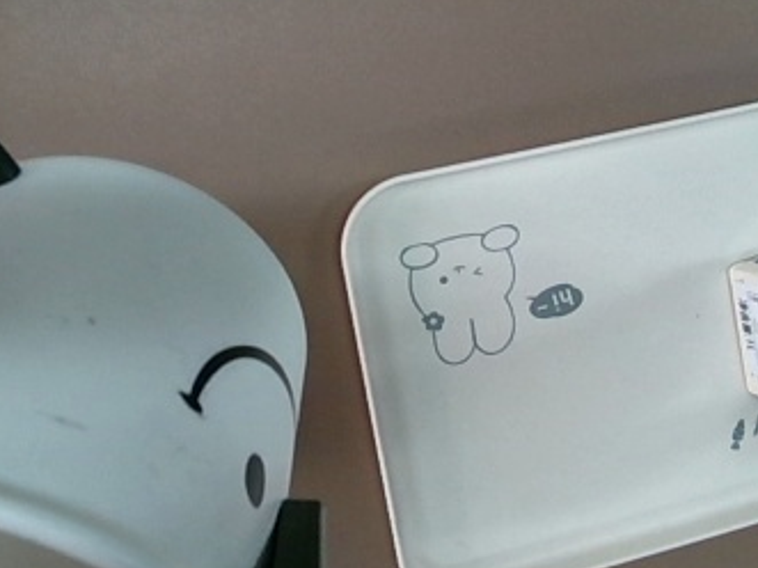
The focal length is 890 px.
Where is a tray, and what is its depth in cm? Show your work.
Pixel: (569, 424)
Opposite edges: (614, 134), (697, 538)
Apparent size = sqrt((697 - 614)^2 + (538 - 134)^2) = 412 px
Real size: about 21.9 cm
Depth = focal length * real size / apparent size = 890 * 21.9 / 412 = 47.3 cm
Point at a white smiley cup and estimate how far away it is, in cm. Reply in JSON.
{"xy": [44, 420], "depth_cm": 11.8}
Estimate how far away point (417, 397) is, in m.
0.430
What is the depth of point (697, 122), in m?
0.436
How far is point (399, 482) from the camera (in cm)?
43.3
